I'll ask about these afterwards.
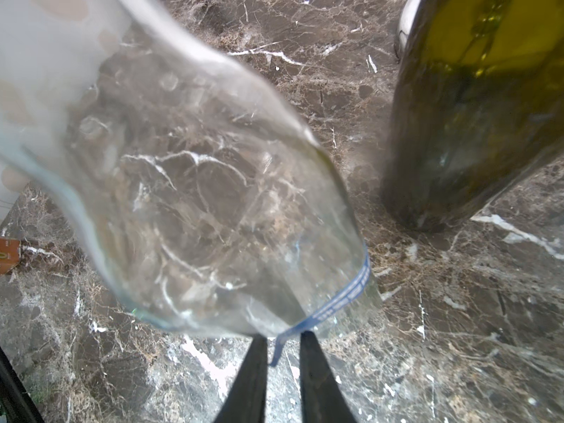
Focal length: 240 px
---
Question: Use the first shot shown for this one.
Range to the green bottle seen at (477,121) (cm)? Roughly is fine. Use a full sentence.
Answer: The image puts the green bottle seen at (477,121) at a depth of 8 centimetres.

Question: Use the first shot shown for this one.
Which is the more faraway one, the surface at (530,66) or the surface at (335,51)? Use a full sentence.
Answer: Comparing how far the surface at (530,66) and the surface at (335,51) are from the camera, the farther is the surface at (335,51).

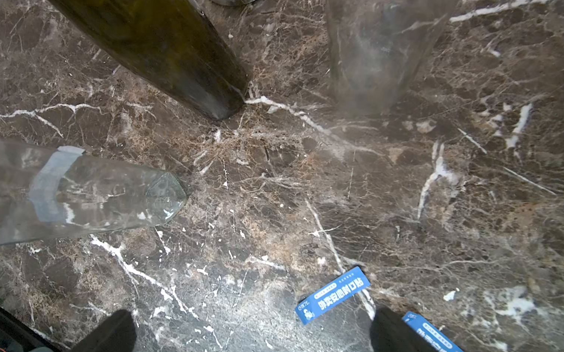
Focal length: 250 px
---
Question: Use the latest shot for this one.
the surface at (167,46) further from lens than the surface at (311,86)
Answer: no

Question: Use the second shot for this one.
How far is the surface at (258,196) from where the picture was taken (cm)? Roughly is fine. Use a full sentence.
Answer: The distance from the camera to the surface at (258,196) comes out to 29 centimetres.

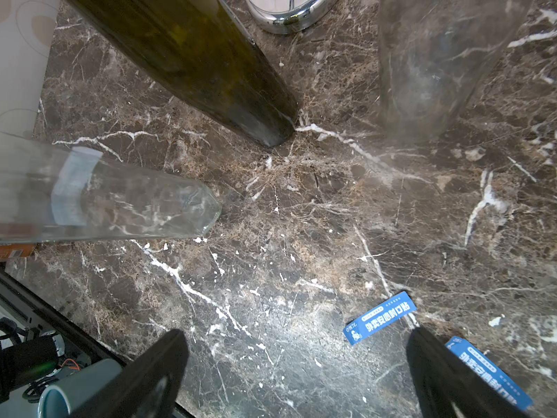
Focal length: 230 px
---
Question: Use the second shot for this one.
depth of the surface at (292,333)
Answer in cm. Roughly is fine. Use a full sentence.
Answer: From where the picture was taken, the surface at (292,333) is about 27 centimetres away.

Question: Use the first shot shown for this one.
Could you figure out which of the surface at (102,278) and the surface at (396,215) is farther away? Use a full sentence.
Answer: Comparing how far the surface at (102,278) and the surface at (396,215) are from the camera, the farther is the surface at (102,278).

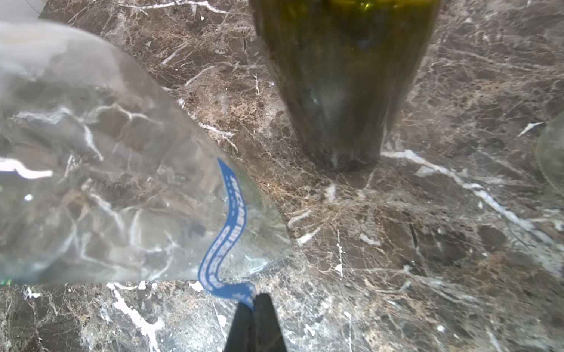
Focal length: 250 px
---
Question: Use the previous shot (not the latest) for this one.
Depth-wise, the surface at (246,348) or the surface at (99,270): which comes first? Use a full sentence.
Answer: Depth-wise, of the surface at (246,348) and the surface at (99,270), the nearer is the surface at (246,348).

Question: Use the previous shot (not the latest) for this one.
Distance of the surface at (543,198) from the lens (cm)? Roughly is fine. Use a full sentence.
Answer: The range from the camera to the surface at (543,198) is 19 centimetres.

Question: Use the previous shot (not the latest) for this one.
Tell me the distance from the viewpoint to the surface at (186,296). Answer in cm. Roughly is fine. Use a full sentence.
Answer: Measured from the camera, the surface at (186,296) is 35 centimetres away.

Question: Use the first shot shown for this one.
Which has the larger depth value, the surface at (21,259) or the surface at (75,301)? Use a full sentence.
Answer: Comparing the surface at (75,301) and the surface at (21,259), the more distant object is the surface at (21,259).

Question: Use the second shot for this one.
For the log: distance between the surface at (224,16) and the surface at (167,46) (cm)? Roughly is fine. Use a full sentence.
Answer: As the crow flies, the surface at (224,16) to the surface at (167,46) is 18 centimetres.

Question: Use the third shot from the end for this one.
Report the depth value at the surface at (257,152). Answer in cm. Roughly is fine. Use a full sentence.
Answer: Measured from the camera, the surface at (257,152) is 29 centimetres away.

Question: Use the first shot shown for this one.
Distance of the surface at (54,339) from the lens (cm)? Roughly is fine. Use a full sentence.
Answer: From where the picture was taken, the surface at (54,339) is about 30 centimetres away.

